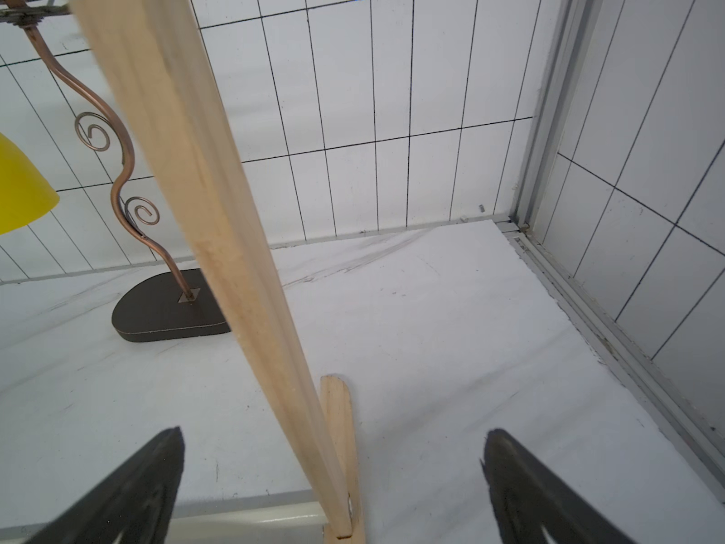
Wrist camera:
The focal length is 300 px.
Estimate how far from the lens the spot at pixel x=94, y=442 is. In centimeters, please.
Answer:
I'd say 28.6 centimeters.
Guess how far the spot at pixel x=645, y=147 is from the lens. In centimeters, please.
Answer:
The camera is 34.2 centimeters from the spot at pixel x=645, y=147.
Looking at this photo, what's the depth of the spot at pixel x=403, y=261? In centimeters, please.
Answer:
About 46.3 centimeters.
depth check: the spot at pixel x=573, y=211 beyond the spot at pixel x=683, y=219?
Answer:
Yes.
How far away from the viewer does the spot at pixel x=501, y=410 sit? In centimeters, please.
Answer:
Maybe 29.6 centimeters.
